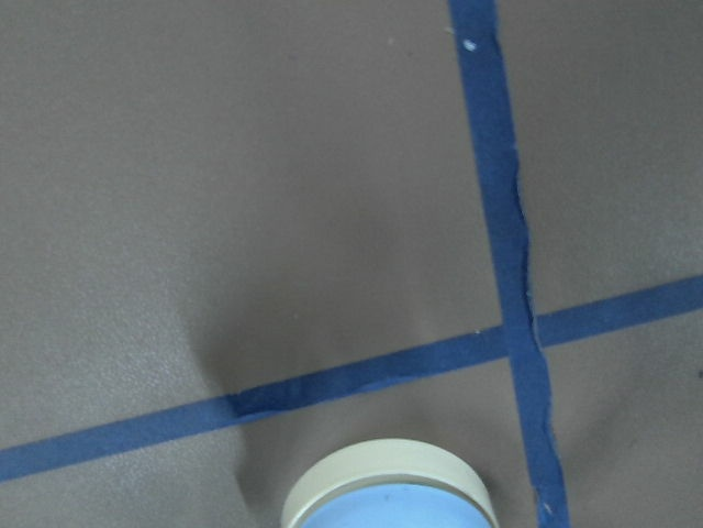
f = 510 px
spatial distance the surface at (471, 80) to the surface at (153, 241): 10 cm
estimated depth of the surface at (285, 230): 14 cm
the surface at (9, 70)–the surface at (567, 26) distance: 14 cm
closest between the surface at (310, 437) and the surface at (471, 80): The surface at (471, 80)
